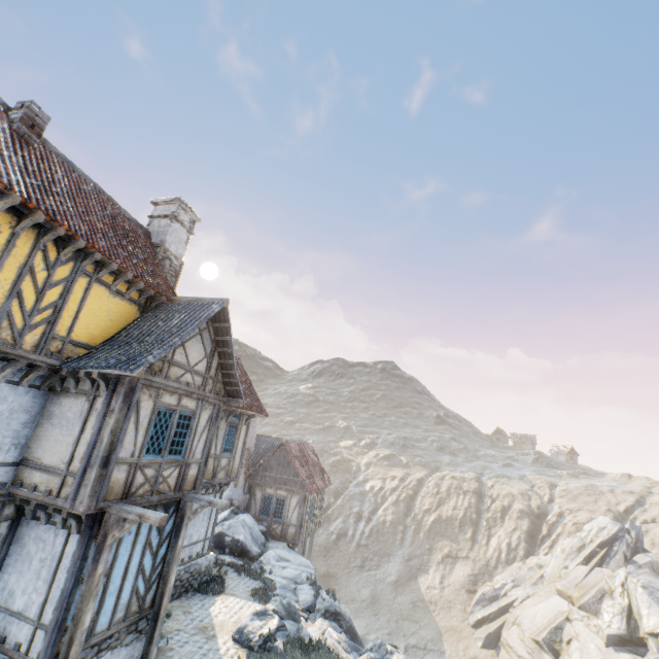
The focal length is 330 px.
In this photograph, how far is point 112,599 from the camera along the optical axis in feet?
26.6

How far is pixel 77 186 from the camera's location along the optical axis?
9695mm

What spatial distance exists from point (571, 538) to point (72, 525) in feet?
147

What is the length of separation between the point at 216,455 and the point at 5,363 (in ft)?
25.7

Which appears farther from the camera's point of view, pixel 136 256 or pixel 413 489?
pixel 413 489

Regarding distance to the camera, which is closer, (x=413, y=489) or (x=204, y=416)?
(x=204, y=416)

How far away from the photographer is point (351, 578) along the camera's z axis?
36406 mm

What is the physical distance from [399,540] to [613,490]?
36.8 m

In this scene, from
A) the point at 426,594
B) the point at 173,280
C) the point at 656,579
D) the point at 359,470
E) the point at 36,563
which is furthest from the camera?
the point at 359,470

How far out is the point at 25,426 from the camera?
8.01 m

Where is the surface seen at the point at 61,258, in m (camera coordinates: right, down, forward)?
(-6.47, -1.70, 7.95)

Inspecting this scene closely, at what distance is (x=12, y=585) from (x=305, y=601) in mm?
9613

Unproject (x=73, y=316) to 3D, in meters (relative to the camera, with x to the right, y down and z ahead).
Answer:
(-6.51, -0.33, 8.38)

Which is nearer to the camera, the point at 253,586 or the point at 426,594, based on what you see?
the point at 253,586

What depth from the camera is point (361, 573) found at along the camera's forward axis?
122 ft

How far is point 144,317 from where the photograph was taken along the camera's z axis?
1030cm

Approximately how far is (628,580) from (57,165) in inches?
1566

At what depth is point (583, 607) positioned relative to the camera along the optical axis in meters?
25.6

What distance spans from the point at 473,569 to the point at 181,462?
41275mm

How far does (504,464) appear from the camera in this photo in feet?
234

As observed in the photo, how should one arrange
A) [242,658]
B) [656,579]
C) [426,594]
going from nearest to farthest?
1. [242,658]
2. [656,579]
3. [426,594]

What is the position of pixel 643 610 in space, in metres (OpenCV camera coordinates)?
(20.77, 18.59, 21.83)

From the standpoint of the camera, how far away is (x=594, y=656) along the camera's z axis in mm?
22188
